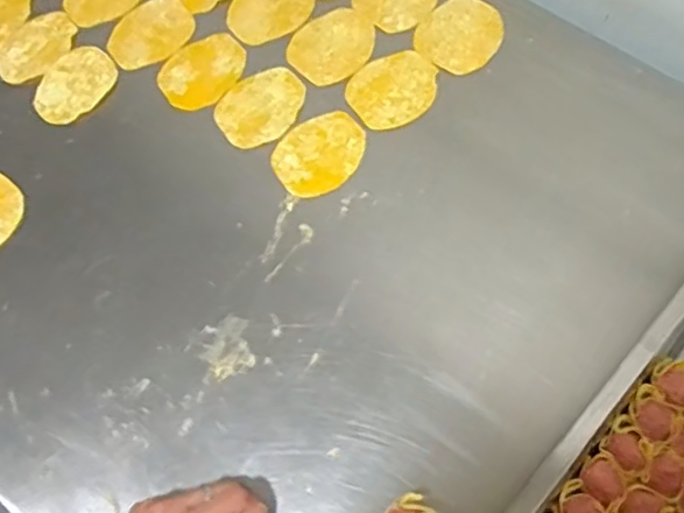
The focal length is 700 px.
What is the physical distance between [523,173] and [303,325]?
0.725 ft

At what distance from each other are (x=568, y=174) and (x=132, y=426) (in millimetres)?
395

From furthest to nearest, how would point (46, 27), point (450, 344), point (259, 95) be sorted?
point (46, 27) → point (259, 95) → point (450, 344)

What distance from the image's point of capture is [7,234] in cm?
63.1

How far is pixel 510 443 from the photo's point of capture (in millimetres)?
496

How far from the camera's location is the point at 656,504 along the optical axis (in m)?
0.44

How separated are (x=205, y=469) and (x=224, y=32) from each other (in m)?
0.40

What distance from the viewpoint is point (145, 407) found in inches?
21.57

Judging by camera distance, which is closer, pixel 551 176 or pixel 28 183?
pixel 551 176

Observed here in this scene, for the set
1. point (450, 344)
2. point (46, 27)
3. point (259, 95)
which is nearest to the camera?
point (450, 344)

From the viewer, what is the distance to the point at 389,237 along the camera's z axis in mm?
571

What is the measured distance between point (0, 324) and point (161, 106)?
228mm

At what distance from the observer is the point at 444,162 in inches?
23.15

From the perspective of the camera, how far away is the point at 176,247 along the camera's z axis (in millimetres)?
602

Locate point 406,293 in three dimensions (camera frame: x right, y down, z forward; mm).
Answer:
(52, 29, 556)

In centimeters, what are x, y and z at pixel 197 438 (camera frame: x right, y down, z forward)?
(-10.5, 13.5, 53.4)

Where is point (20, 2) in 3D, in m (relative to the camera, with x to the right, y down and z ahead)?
(-0.313, -0.249, 0.727)

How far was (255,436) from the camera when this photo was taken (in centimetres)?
52.2

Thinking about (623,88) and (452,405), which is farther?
(623,88)

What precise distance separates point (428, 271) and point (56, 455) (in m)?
0.31

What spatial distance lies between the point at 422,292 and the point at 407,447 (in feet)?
0.40

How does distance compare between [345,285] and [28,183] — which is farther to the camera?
[28,183]

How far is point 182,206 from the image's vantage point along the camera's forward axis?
61.6 centimetres
